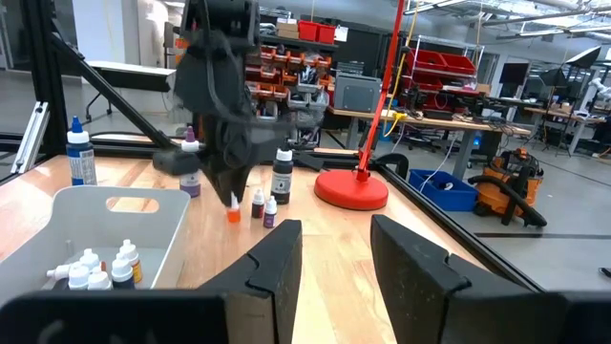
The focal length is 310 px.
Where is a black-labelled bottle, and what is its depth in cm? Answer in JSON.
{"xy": [283, 162], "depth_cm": 52.2}
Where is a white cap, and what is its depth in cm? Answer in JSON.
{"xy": [79, 271], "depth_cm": 27.8}
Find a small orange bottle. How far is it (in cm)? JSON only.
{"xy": [234, 218], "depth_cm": 45.5}
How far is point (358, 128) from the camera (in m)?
2.762
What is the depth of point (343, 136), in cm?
303.9
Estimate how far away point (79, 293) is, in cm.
3.4
